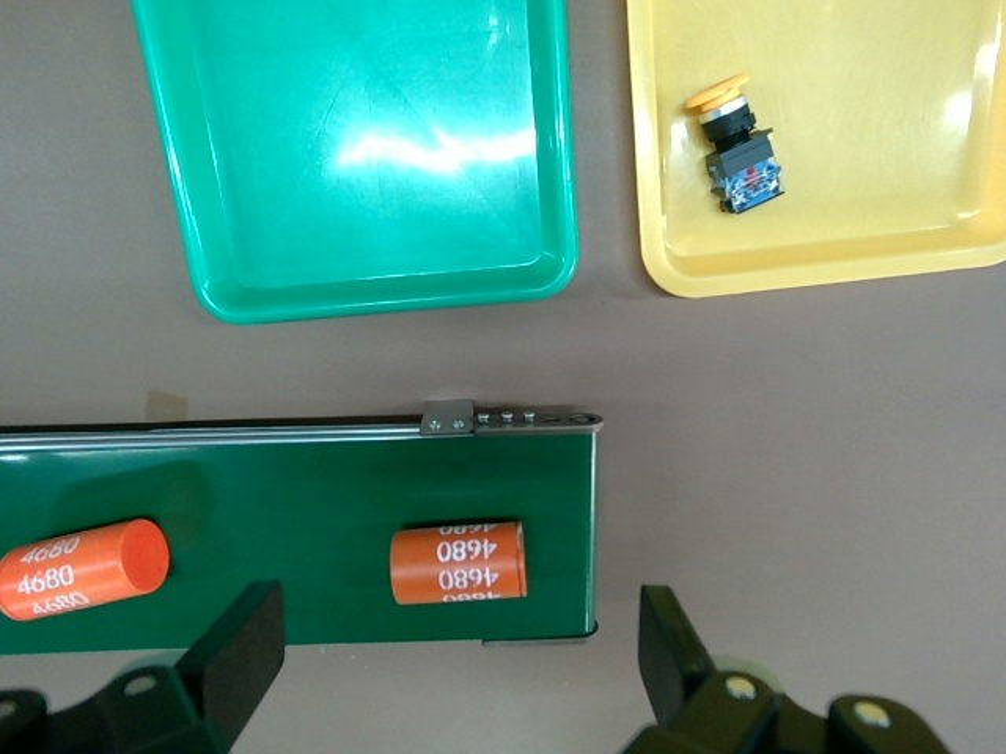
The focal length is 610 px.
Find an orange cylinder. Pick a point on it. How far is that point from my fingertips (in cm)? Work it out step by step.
Where the fingertips would meet: pixel (466, 600), depth ~ 16.4 cm
Orange cylinder: pixel (110, 564), depth ~ 36.5 cm
Forward = object depth - fingertip depth = 36.5 - 16.4 = 20.1 cm
Right of the fingertips ~ -22.9 cm
Down from the fingertips ~ 5.3 cm
Distance = sqrt(forward**2 + right**2 + down**2) = sqrt(20.1**2 + (-22.9)**2 + 5.3**2) = 30.9 cm
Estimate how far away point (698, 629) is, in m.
0.50
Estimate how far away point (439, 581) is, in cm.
38.4
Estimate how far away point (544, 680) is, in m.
0.51
